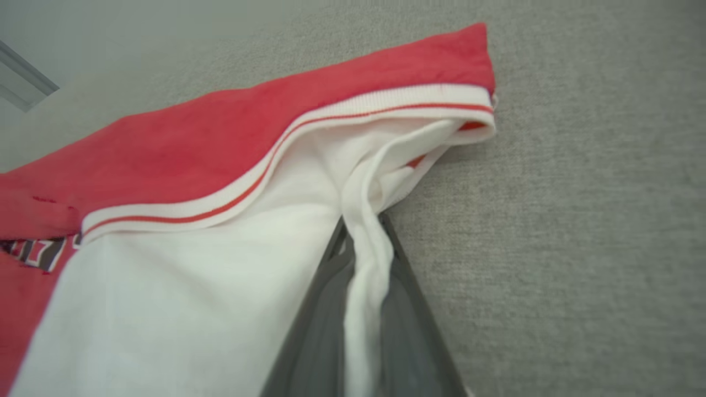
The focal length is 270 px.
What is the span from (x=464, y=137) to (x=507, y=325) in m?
0.060

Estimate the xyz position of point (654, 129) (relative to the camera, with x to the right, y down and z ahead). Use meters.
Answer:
(0.101, -0.023, 0.087)

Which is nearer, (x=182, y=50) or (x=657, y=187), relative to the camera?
(x=657, y=187)

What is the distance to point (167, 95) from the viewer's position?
8.03 inches

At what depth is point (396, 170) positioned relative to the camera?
0.309ft

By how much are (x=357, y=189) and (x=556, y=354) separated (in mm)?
70

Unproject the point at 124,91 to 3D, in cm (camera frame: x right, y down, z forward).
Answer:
(-21.1, -9.9, 24.2)

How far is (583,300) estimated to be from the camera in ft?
0.232

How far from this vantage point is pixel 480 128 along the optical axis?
92mm

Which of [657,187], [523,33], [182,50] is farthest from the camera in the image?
[182,50]

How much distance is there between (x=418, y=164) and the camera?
9.7 cm

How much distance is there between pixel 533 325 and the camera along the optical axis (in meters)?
0.072

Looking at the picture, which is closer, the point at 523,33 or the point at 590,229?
the point at 590,229

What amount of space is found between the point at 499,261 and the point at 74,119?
366 mm

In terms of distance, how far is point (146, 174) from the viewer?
0.440 ft

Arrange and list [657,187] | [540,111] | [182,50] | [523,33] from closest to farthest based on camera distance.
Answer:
[657,187] → [540,111] → [523,33] → [182,50]

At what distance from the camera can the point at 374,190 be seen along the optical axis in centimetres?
9.1

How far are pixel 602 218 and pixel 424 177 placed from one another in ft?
0.178

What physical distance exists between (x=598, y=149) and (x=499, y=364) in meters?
0.076

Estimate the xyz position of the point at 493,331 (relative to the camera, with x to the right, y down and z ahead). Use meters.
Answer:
(0.038, 0.037, 0.074)

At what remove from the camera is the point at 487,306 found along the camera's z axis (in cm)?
7.7

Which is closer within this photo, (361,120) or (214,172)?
(361,120)

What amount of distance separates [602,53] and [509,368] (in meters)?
0.129
